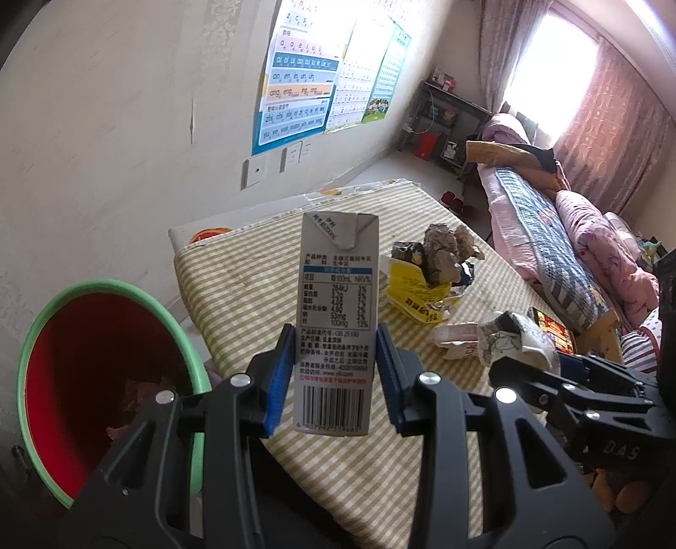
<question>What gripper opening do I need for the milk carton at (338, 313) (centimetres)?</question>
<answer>I'd estimate 3.6 centimetres.</answer>
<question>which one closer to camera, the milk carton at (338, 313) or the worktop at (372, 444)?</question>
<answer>The milk carton is in front.</answer>
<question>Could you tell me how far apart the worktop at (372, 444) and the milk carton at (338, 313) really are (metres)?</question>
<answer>I'd say 0.165 metres.</answer>
